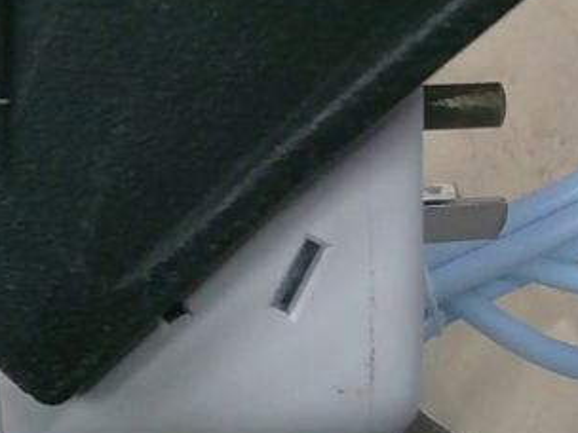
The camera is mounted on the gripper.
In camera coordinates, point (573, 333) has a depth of 11.2 inches.
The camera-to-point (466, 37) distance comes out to 2.4 inches.
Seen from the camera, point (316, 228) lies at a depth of 3.0 inches.
